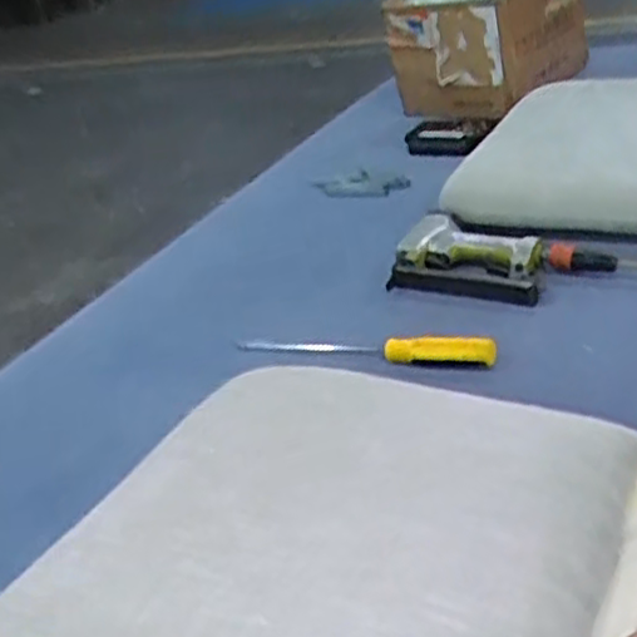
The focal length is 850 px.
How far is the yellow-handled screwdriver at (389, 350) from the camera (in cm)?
88.5
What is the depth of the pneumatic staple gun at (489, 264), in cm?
99.0
